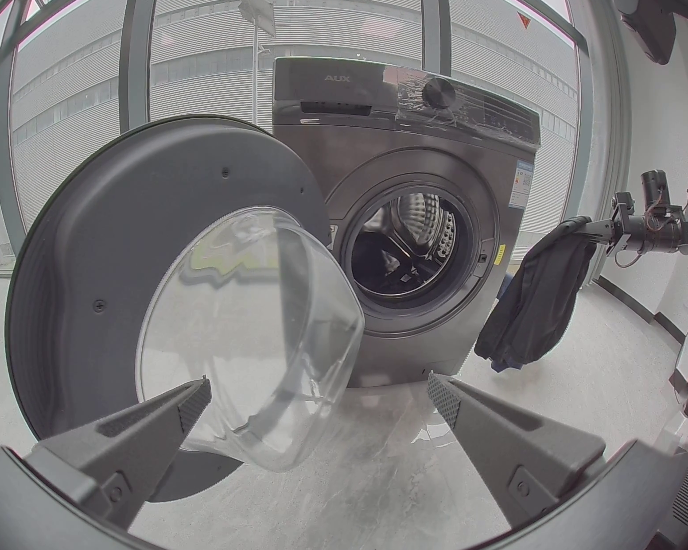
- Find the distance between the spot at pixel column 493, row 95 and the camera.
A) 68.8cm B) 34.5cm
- B
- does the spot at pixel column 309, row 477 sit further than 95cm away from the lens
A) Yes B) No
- B
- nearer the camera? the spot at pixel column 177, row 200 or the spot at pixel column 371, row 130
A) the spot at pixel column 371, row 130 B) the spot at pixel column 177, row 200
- B
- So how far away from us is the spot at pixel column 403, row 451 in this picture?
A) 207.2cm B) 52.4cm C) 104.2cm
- B
